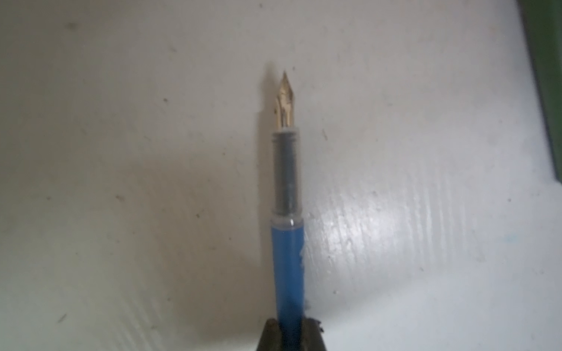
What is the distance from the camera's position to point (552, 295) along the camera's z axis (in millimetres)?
108

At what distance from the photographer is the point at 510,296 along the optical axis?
0.105 m

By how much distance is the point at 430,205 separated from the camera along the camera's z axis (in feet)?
0.308

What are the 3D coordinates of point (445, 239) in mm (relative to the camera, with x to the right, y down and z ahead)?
(67, 25, 97)

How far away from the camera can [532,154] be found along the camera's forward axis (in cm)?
9.4

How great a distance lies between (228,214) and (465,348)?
12.4cm

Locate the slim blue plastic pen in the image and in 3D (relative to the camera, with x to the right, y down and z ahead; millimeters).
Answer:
(288, 263), at (3, 30, 89)

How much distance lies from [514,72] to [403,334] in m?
0.106

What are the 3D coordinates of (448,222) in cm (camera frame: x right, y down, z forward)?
(6.7, 1.8, 9.6)

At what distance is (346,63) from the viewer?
8.2 cm

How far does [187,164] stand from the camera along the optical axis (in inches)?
3.34

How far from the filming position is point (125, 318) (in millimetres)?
93

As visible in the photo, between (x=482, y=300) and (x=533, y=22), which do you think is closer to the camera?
(x=533, y=22)

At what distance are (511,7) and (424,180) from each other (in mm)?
60

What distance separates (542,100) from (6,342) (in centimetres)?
21.1

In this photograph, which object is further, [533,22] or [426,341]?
[426,341]

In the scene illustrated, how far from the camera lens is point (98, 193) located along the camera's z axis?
0.084 m
